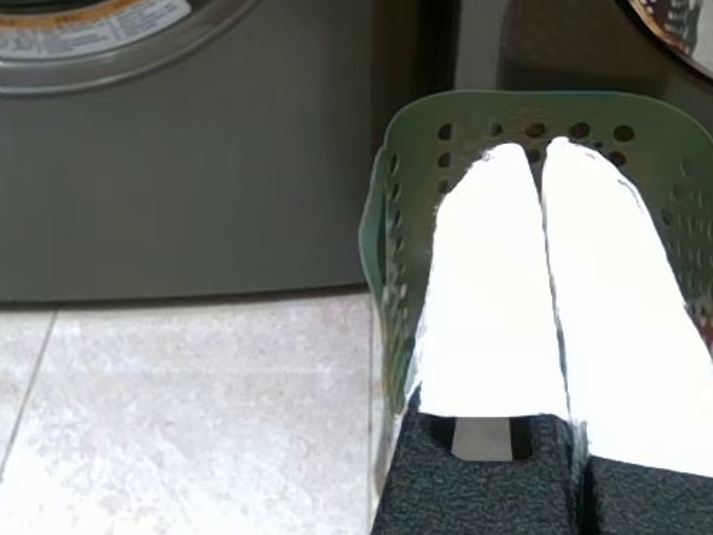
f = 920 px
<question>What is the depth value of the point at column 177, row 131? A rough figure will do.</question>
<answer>Roughly 86 centimetres.</answer>
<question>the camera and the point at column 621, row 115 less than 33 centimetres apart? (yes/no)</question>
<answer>no</answer>
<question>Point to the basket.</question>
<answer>column 702, row 194</answer>
